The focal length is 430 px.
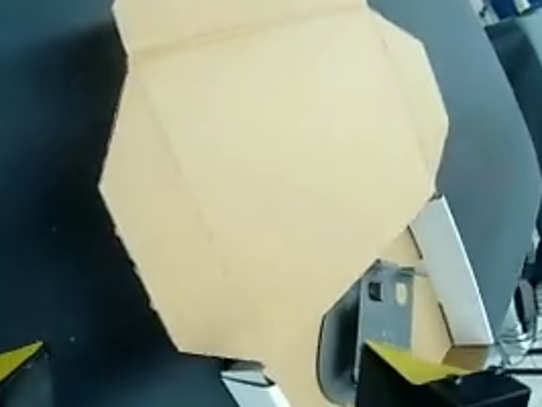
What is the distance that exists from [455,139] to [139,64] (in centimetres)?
37.0

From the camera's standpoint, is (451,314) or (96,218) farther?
(451,314)

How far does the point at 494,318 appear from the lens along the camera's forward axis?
42.0 centimetres

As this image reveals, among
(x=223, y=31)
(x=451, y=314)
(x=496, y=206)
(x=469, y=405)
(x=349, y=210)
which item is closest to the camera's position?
(x=469, y=405)

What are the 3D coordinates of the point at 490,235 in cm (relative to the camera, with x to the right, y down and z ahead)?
(25.0, 3.5, 44.1)

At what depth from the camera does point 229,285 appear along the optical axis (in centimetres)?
16.8

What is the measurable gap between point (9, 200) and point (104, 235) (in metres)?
0.047

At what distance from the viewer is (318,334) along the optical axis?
256 mm

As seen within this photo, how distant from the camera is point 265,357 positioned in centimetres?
17.9

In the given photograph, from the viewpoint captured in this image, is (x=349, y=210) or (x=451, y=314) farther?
(x=451, y=314)

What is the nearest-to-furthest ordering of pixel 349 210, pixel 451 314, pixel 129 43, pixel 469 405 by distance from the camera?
pixel 469 405 < pixel 129 43 < pixel 349 210 < pixel 451 314

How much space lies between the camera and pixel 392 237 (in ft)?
0.843

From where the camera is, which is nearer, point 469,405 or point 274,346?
point 469,405

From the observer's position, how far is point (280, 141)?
19.8cm

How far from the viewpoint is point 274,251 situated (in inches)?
7.40

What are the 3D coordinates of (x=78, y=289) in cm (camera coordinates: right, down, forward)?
(-8.4, 3.9, 17.2)

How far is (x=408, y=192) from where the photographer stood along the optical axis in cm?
27.6

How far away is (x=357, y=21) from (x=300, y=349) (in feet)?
0.681

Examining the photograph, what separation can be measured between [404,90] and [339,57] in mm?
73

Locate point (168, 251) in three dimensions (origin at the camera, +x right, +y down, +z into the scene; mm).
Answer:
(-35, 17, 146)

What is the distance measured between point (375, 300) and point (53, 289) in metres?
0.194

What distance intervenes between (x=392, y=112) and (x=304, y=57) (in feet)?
0.278

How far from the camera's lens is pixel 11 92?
168 millimetres
